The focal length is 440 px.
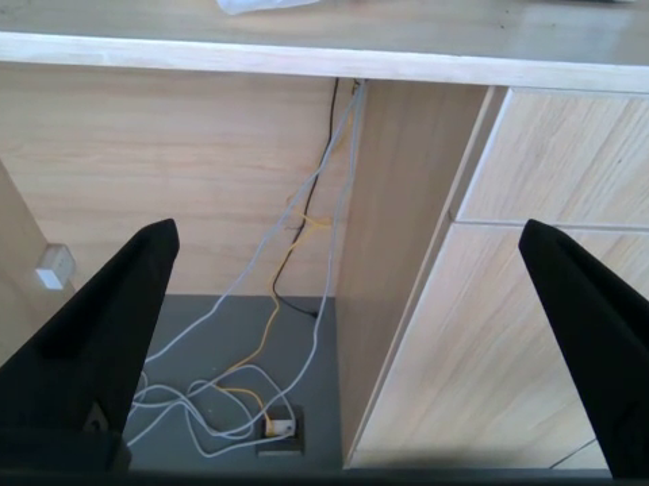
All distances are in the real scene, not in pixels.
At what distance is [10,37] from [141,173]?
28.16 inches

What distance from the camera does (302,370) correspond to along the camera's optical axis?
1.143 metres

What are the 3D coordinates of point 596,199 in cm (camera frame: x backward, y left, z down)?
(-41.2, -24.9, -4.0)

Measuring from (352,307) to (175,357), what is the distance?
520 millimetres

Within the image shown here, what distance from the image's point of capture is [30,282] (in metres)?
1.054

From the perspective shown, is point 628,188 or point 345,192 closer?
point 628,188

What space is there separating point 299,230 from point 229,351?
14.66 inches

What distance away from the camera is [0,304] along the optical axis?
95.4 centimetres

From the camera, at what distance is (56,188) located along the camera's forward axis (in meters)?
1.000

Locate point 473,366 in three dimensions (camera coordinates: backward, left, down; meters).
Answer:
(-0.612, -0.204, 0.171)

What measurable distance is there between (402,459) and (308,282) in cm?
51.5

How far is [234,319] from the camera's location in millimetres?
1220

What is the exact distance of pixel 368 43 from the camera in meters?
0.305

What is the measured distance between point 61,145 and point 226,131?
0.345 m

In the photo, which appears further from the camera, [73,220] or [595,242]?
[73,220]

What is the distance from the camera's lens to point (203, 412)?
107.0cm

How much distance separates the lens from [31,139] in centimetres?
90.7

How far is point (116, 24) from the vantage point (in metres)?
0.302

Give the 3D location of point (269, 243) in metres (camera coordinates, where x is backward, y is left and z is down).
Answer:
(-1.137, 0.139, 0.005)

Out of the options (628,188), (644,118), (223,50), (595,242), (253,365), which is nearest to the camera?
(223,50)

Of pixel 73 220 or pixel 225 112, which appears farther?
pixel 73 220

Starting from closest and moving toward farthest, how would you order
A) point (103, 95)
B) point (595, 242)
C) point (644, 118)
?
point (644, 118) < point (595, 242) < point (103, 95)

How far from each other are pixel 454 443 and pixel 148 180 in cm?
83.0
